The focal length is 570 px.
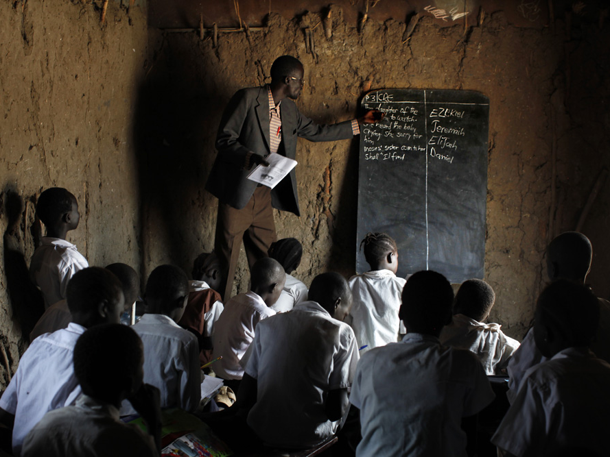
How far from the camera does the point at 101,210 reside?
396 cm

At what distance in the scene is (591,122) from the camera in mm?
4451

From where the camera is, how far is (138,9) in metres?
4.46

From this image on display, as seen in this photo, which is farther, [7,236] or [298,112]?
[298,112]

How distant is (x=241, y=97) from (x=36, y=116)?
1370mm

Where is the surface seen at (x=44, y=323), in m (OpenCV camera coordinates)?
(-1.01, 0.37, 2.20)

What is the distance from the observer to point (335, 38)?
15.1ft

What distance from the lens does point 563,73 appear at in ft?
14.7

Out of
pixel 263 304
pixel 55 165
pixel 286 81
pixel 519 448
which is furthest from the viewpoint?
pixel 286 81

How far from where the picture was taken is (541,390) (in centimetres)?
151

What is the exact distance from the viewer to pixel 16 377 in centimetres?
176

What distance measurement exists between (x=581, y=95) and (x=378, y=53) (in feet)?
5.20

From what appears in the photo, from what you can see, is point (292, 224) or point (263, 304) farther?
point (292, 224)

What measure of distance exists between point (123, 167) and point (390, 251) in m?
2.25

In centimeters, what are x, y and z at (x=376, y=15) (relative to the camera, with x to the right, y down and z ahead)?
(57, -169, 457)

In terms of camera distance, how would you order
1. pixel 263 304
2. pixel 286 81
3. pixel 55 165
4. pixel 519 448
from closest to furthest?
1. pixel 519 448
2. pixel 263 304
3. pixel 55 165
4. pixel 286 81

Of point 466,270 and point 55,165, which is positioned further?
point 466,270

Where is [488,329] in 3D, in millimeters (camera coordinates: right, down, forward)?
(775, 430, 2449)

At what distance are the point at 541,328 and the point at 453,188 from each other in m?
3.00

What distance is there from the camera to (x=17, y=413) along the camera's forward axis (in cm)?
173

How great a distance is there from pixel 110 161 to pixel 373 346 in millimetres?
2384

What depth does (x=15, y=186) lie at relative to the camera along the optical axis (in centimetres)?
305

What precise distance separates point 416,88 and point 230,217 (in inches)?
71.2
